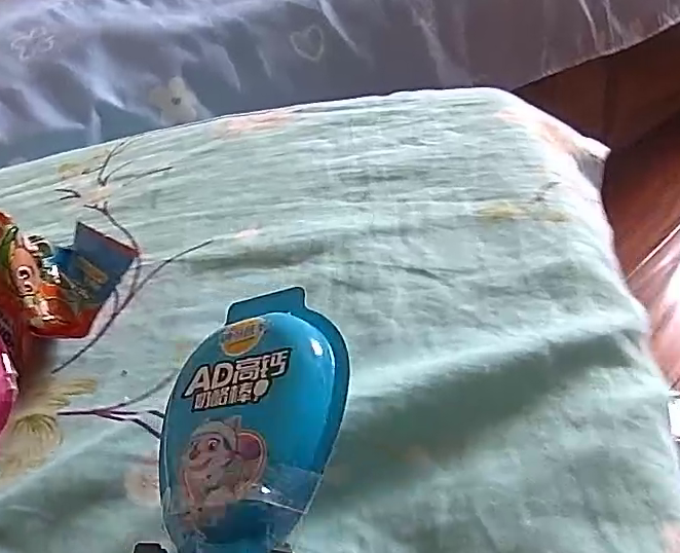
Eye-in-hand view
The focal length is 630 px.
- Hey, which is nearer the camera, the surface at column 201, row 53 or the surface at column 587, row 428?
- the surface at column 587, row 428
- Hey, which is nearer the camera, the surface at column 658, row 190 or the surface at column 173, row 2?
- the surface at column 173, row 2
- Hey, which is nearer the camera, the surface at column 310, row 388 or the surface at column 187, row 190?
- the surface at column 310, row 388
- What depth does the camera see the surface at column 400, row 85 at? Round it.
- about 0.65 m
- Not the pixel distance, the real one: how far is the surface at column 173, row 2 from the surface at column 201, row 53? Round it.
- about 0.07 m
- need distance the surface at column 587, row 428 to the surface at column 400, row 85
Round it.
- about 0.55 m
